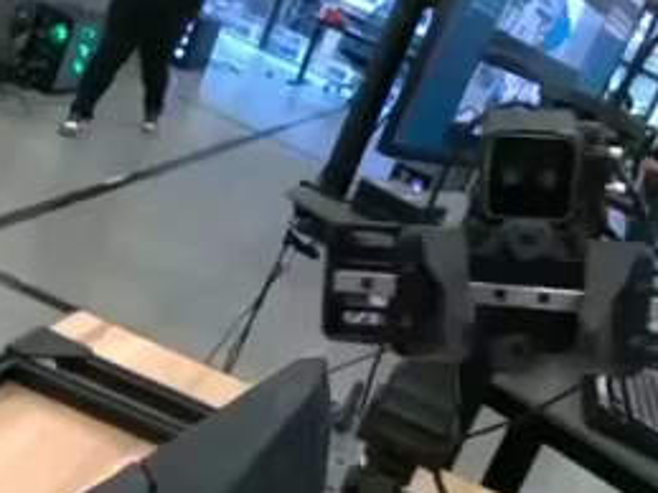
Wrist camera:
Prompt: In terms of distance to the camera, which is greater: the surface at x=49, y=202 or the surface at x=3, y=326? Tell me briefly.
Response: I think the surface at x=49, y=202.

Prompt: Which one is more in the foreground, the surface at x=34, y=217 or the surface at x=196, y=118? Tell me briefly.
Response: Going with the surface at x=34, y=217.

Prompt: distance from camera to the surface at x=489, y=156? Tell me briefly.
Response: Estimated at 1.2 ft.

